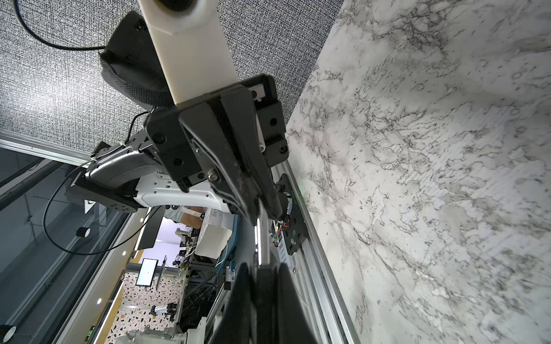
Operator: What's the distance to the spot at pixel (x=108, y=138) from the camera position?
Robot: 64.7 cm from the camera.
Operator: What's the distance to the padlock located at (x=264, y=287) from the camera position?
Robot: 7.7 cm from the camera.
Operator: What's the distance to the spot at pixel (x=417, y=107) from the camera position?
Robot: 23.4 cm from the camera.
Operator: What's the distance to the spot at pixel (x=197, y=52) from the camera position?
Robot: 11.9 cm from the camera.
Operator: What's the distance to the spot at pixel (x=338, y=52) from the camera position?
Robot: 44.6 cm from the camera.
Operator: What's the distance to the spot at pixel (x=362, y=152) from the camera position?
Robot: 29.8 cm from the camera.
